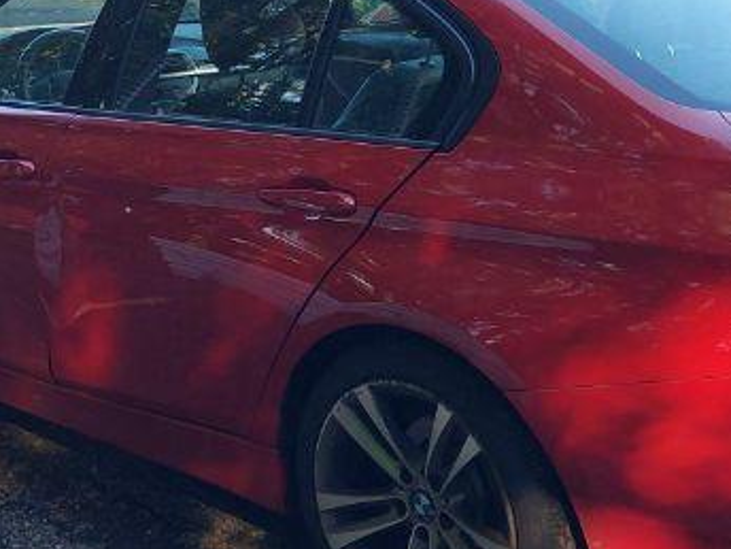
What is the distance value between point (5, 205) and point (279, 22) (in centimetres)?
95

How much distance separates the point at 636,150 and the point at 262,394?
42.8 inches

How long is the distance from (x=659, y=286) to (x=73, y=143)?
5.61 ft

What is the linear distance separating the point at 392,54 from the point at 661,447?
107 cm

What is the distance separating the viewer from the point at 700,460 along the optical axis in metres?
2.70

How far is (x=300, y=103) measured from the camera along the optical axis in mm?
3396

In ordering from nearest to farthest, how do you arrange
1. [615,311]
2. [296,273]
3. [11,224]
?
[615,311]
[296,273]
[11,224]

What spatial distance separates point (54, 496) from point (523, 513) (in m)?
1.70

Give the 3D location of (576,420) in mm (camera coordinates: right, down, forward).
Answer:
(394, 271, 2825)

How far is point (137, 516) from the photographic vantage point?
4.09m

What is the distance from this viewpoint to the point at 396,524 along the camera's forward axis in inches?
129

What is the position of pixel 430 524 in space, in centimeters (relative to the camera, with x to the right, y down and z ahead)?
(14, 52, 319)

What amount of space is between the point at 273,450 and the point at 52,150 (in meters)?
1.00

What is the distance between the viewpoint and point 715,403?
8.74 feet

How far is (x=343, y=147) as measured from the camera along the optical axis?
323 cm

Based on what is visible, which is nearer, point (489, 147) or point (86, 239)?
point (489, 147)

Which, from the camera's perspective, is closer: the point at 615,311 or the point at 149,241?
the point at 615,311

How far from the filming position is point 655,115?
9.28 ft

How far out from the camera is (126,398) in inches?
149

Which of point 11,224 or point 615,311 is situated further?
point 11,224

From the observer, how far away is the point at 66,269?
3854 millimetres

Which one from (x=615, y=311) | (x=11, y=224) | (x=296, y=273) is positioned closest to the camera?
(x=615, y=311)

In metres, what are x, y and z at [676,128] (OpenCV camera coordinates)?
(0.58, -0.27, 2.79)
